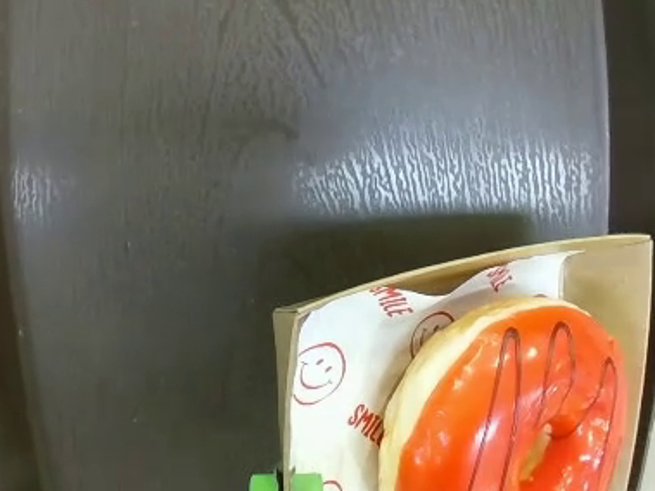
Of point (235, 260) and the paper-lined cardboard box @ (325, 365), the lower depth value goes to the paper-lined cardboard box @ (325, 365).
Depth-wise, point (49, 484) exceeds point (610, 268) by 6.9 cm.
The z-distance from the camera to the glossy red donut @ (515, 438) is 16.0 cm.
